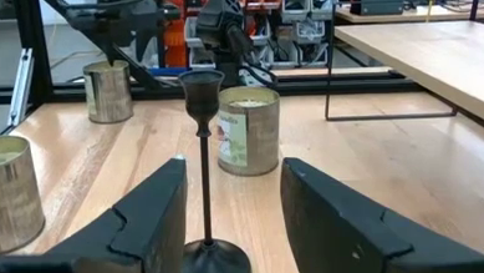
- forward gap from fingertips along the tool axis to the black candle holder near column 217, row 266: 160 millimeters.
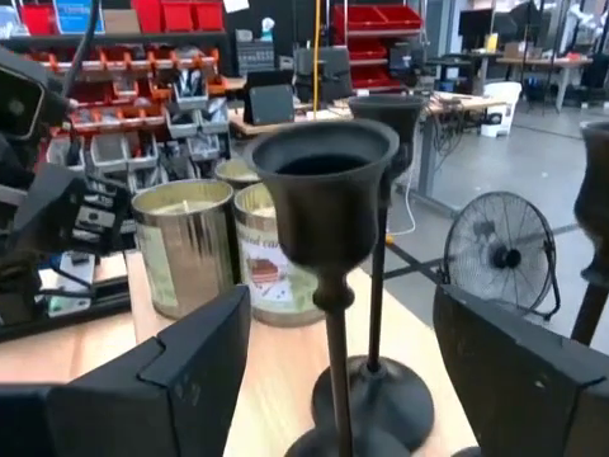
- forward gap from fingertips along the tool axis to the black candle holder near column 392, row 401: 75 millimeters.
